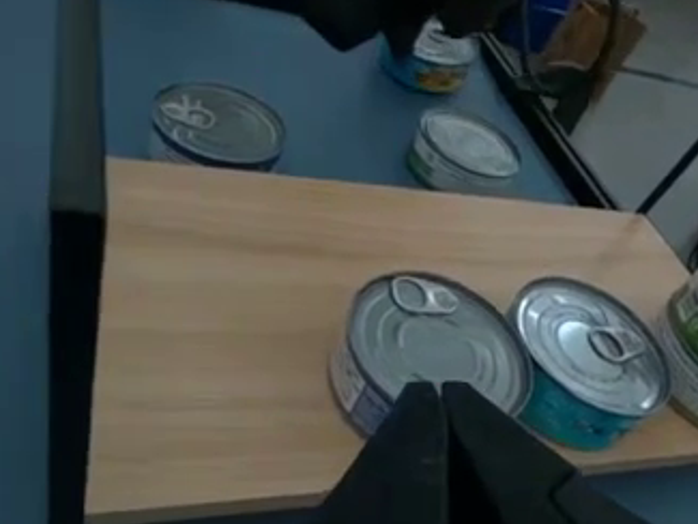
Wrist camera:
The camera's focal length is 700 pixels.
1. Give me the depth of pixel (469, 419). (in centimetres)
Close to 8.9 centimetres.
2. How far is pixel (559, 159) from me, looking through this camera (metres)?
About 0.613 metres.
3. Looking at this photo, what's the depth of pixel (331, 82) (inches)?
Roughly 23.3 inches from the viewpoint.
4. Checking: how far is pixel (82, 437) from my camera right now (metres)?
Its depth is about 0.196 metres.
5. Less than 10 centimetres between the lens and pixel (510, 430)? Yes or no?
Yes
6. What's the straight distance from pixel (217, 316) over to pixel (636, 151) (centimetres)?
Straight line: 273.1 centimetres.
